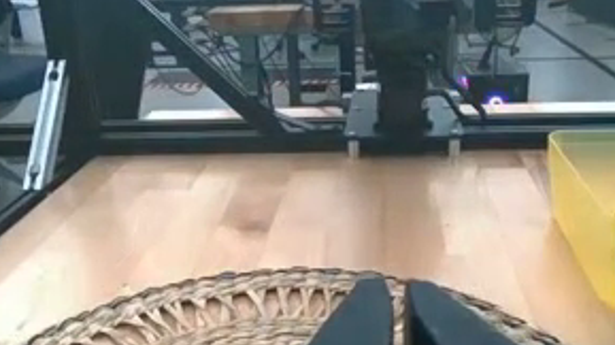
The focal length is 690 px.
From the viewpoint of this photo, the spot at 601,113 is 78.4cm away.
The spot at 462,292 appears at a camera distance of 46.4cm.
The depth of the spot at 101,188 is 69.7cm.
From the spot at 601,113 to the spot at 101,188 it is 56.1cm.
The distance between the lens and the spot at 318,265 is 51.5cm.
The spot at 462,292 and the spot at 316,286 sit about 10.1cm from each other.
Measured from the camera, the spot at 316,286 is 47.2cm away.
